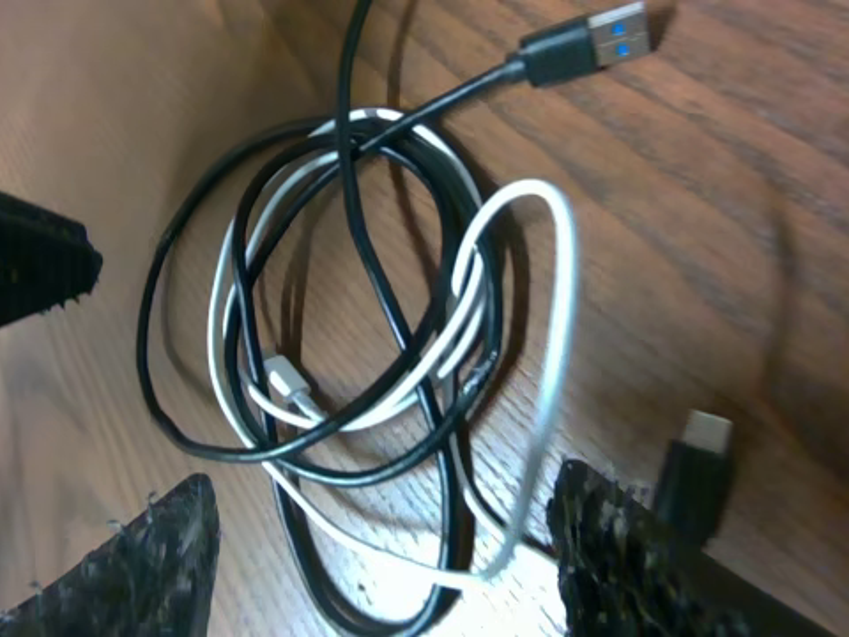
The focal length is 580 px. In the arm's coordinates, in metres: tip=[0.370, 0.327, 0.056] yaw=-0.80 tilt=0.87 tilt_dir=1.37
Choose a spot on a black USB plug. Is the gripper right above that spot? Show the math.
Black USB plug: pixel (596, 41)
Going straight down, the gripper lands at: (506, 506)
Gap right in the image ≈ 0.036 m
Gap up in the image ≈ 0.112 m
Image right, in the arm's axes = (cos(yaw), sin(yaw)) = (cos(-0.80), sin(-0.80)) = (0.697, -0.717)
Image up, in the arm's axes = (-sin(yaw), cos(yaw)) = (0.717, 0.697)
Move = gap right · image right + gap up · image up = 0.036 · (0.697, -0.717) + 0.112 · (0.717, 0.697) = (0.105, 0.052) m
Target = tip + move = (0.370, 0.327) + (0.105, 0.052) = (0.475, 0.379) m
Length of the move = √(0.105² + 0.052²) = 0.117 m
Lined up (within 0.02 m)? 0.117 ≥ 0.02, so no
